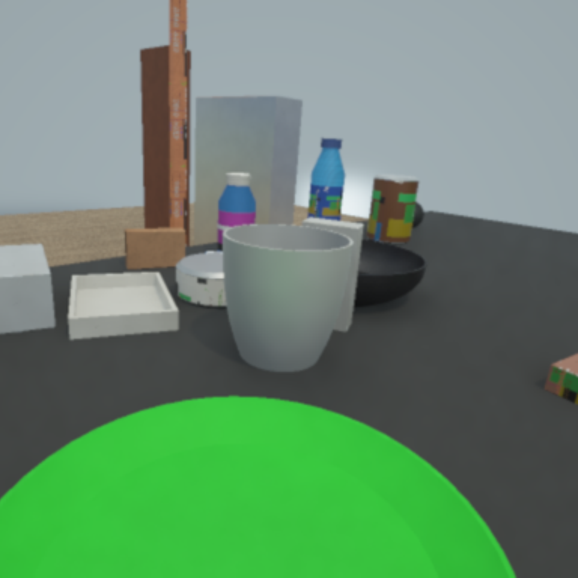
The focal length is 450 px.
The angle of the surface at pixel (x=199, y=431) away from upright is 51 degrees.
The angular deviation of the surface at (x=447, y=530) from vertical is 50 degrees.
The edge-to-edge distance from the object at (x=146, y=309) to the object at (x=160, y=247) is 72 millimetres.
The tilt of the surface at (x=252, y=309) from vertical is 8 degrees.
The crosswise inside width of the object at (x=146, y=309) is 75 millimetres.
